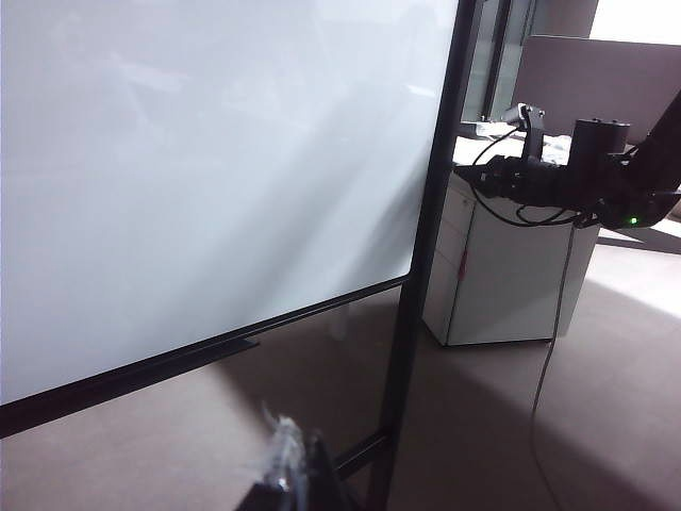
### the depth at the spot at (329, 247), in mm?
Approx. 627 millimeters.

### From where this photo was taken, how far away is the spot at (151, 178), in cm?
Approx. 43.8 centimeters.

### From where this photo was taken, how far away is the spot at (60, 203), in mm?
Approx. 395 millimeters.

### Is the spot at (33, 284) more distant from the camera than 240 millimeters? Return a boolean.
True

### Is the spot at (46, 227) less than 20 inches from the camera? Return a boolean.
True

